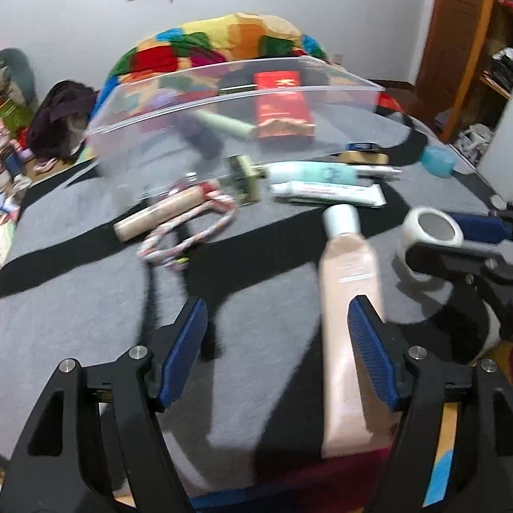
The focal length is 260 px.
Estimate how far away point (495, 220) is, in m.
0.120
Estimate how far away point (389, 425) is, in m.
0.084
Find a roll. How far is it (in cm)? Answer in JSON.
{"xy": [424, 224], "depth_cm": 14.1}
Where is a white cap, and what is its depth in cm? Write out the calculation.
Position in the image: (341, 218)
Edges: (324, 223), (358, 216)
Span in pixels = sqrt((358 - 324)^2 + (223 - 216)^2) = 35 px
Real span: about 2.3 cm
Depth = focal length * real span / span in pixels = 260 * 2.3 / 35 = 17.1 cm
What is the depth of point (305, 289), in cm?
14.7
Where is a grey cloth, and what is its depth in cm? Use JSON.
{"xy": [84, 315], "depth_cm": 12.7}
